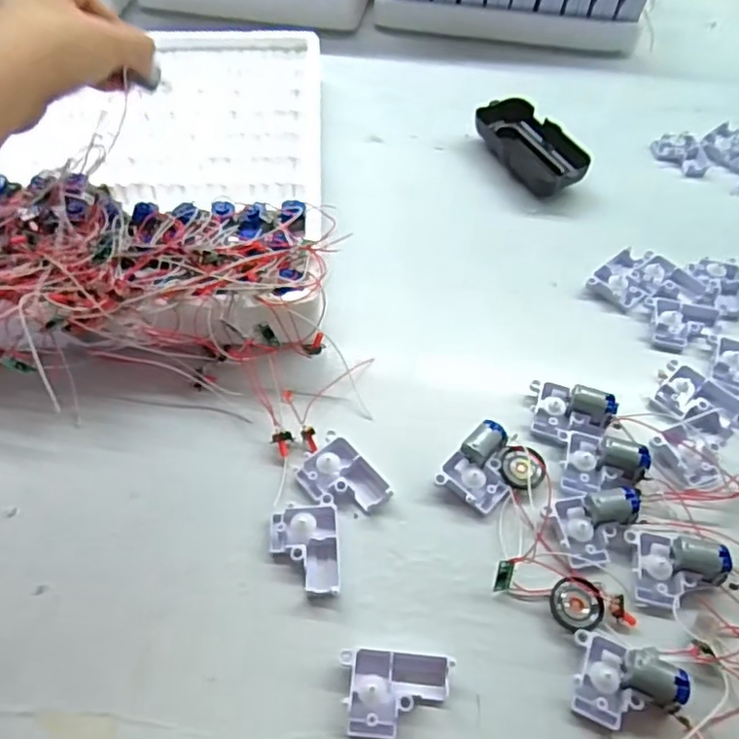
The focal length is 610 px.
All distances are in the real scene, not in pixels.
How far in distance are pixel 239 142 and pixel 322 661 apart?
39.2 centimetres

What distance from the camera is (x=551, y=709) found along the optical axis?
28.7 cm

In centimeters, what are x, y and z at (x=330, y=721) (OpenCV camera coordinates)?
(-1.8, 16.2, 28.1)

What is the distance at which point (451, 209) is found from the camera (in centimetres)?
49.6

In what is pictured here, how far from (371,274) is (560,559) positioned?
0.234m

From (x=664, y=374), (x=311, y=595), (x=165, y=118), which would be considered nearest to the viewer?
(x=311, y=595)

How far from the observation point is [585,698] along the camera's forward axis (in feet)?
0.936

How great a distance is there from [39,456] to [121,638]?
12.2cm

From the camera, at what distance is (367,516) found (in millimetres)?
341

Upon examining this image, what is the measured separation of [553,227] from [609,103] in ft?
0.645

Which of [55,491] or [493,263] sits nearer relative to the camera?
[55,491]

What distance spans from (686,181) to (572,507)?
34.7 centimetres

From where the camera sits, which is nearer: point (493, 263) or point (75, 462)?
point (75, 462)

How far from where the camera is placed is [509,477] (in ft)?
1.153

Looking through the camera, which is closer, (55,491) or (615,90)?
(55,491)

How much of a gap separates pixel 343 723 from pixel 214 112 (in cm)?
46.8

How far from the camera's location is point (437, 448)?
36.5 centimetres

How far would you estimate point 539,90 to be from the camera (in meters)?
0.598

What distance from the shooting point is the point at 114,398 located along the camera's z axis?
378mm

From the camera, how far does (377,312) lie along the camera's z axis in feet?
1.426

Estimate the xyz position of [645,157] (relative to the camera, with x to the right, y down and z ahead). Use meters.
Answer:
(0.245, -0.189, 0.545)

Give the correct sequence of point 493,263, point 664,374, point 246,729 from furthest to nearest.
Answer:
point 493,263 > point 664,374 > point 246,729

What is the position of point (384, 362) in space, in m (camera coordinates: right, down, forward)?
(0.010, -0.005, 0.410)
